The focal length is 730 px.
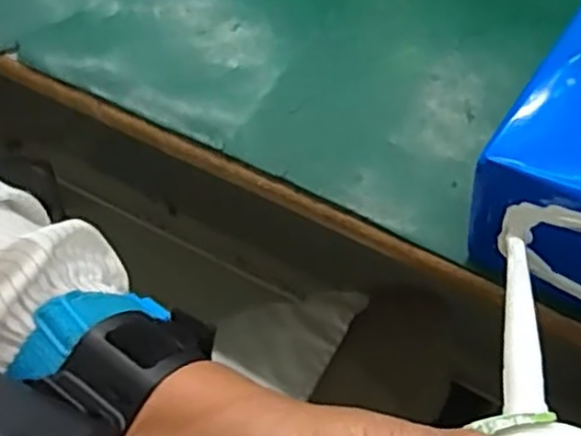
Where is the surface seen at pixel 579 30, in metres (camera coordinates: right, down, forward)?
(0.132, -0.085, 0.322)

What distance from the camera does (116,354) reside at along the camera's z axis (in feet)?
0.92

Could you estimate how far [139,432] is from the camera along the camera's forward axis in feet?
0.88

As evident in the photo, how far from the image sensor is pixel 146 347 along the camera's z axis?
0.28 m

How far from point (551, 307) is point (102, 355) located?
0.630ft

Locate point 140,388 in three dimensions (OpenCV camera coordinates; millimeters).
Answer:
(-52, 62, 271)

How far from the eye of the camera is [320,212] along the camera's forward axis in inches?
14.94

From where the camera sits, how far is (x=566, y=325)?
0.32m

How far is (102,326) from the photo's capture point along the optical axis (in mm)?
288

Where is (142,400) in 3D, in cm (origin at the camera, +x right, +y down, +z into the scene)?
(-5.1, 6.6, 26.9)

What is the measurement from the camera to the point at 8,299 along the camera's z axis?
29.2 centimetres

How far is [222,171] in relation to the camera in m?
0.41

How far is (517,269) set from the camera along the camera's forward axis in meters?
0.29
